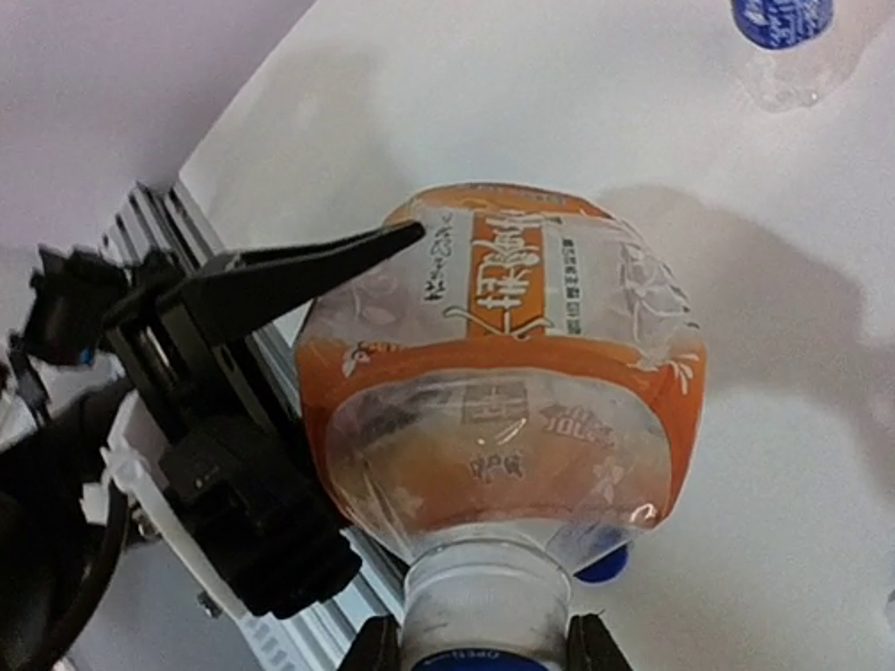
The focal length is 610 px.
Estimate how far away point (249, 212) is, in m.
0.483
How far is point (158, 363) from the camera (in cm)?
15.8
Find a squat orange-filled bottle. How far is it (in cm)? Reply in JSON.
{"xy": [501, 380], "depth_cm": 12.9}
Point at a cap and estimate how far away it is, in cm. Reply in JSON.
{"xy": [485, 600], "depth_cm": 8.7}
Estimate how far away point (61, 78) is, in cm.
45.7
